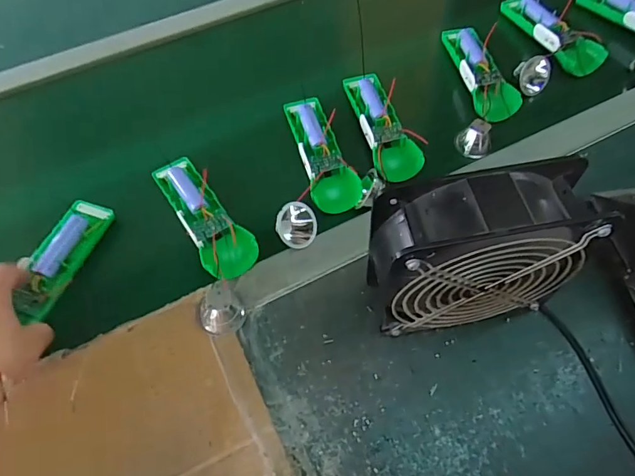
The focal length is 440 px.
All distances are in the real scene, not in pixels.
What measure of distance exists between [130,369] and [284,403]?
0.134 meters

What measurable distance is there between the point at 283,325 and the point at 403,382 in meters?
0.113

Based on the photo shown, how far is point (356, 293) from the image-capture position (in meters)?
0.403

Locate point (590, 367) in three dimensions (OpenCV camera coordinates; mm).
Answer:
(220, 104, 353)

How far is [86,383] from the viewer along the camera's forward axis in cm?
37.0

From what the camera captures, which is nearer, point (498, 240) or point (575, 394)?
point (498, 240)

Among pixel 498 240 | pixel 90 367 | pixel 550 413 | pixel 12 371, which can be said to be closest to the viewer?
pixel 498 240

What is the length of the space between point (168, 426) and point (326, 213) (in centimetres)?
23.5

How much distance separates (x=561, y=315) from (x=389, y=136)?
233 millimetres

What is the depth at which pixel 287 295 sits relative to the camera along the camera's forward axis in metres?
0.407

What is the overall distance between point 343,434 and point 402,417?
0.048 m

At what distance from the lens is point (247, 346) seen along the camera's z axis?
38.1 cm

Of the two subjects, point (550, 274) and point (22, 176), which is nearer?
point (550, 274)

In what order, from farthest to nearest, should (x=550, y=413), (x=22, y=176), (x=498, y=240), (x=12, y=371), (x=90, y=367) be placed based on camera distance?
(x=22, y=176) → (x=90, y=367) → (x=550, y=413) → (x=12, y=371) → (x=498, y=240)

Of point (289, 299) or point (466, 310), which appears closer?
point (466, 310)

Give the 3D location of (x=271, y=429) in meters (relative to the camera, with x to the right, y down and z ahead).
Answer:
(-0.036, 0.148, 0.345)

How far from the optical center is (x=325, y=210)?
0.452 m

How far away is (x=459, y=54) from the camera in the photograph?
1.655 ft

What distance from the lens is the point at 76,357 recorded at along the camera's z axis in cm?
38.0

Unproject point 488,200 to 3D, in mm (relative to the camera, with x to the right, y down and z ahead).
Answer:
(104, -23, 268)

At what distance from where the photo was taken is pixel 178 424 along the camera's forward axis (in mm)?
358

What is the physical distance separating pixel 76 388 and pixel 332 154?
1.016ft

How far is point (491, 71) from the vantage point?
481mm
